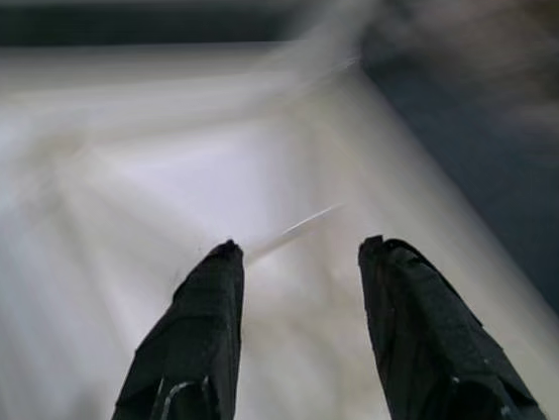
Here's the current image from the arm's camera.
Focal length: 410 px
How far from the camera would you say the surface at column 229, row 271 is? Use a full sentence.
Relative to the camera, the surface at column 229, row 271 sits at a depth of 8.7 centimetres.

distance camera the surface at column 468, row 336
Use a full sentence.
From where the picture was taken, the surface at column 468, row 336 is about 6.6 centimetres away.

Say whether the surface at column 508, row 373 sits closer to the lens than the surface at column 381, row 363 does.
yep

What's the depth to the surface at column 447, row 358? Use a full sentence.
The distance from the camera to the surface at column 447, row 358 is 6.2 centimetres.

